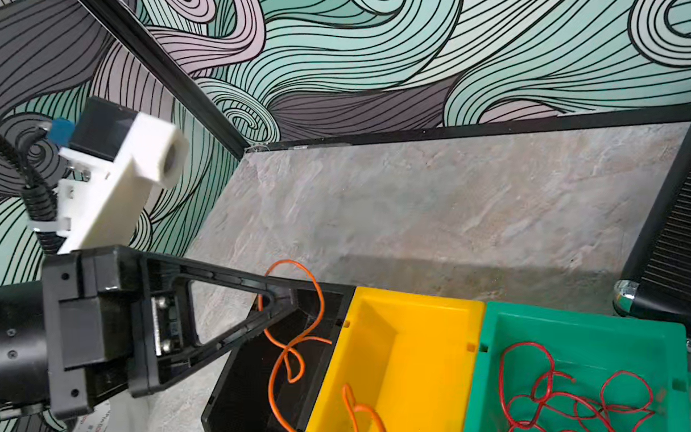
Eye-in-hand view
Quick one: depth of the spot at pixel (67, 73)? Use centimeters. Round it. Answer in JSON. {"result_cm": 62}
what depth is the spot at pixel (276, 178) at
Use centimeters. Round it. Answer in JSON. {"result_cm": 68}
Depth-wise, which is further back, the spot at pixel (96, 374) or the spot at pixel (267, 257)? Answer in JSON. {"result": "spot at pixel (267, 257)"}
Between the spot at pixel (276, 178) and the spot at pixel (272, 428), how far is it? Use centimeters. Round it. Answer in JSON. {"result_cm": 39}
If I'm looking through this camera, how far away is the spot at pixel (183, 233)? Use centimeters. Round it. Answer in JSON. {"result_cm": 75}
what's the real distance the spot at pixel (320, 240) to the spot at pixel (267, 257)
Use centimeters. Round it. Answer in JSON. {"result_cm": 9}
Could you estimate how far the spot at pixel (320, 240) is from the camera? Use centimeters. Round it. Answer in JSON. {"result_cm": 53}
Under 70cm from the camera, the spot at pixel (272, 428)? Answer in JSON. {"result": true}
